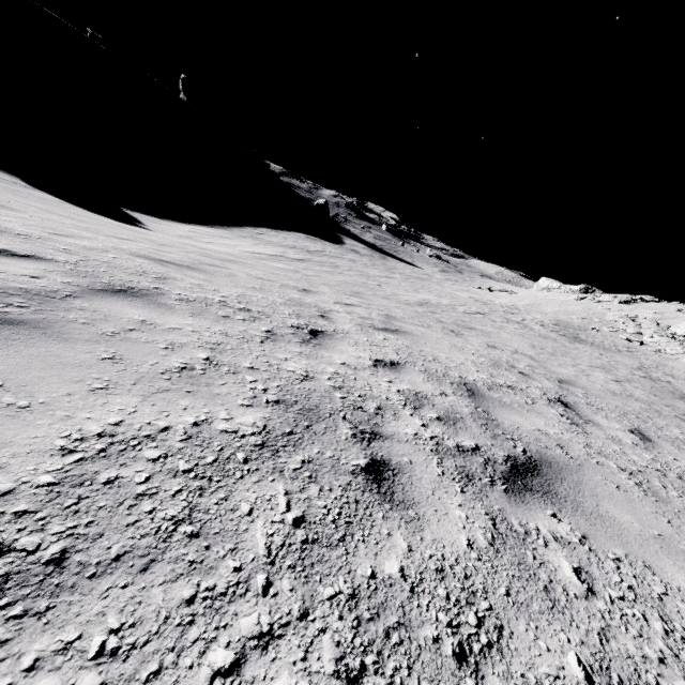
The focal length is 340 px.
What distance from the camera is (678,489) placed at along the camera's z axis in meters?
3.50

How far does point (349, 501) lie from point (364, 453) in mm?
485

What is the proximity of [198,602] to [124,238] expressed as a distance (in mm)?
8831

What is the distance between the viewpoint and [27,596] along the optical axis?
35.5 inches

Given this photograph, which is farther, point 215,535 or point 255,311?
point 255,311

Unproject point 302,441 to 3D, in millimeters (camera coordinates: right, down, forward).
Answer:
(-238, 588, 2035)

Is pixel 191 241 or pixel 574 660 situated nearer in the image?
pixel 574 660

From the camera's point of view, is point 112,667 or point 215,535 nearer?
point 112,667

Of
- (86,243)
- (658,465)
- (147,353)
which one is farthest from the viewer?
(86,243)

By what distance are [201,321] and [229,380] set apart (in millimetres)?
1267

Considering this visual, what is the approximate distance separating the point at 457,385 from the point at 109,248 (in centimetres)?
545

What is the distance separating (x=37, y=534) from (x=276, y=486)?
84 cm

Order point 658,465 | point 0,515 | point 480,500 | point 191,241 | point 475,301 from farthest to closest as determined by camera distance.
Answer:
point 475,301 > point 191,241 > point 658,465 > point 480,500 > point 0,515

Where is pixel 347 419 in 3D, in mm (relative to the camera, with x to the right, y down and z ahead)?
(35, 562, 2516)

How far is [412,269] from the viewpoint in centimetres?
5503

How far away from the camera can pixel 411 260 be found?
64.8m

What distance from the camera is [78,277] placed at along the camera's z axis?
3.41 meters

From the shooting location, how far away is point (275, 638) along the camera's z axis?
1.02 metres

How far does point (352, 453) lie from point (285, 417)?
0.49 meters

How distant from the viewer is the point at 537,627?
4.53ft

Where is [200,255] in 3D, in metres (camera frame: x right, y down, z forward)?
(-3.90, -2.40, 9.43)

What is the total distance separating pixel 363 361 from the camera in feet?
13.3

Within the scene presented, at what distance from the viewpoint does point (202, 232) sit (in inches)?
1057
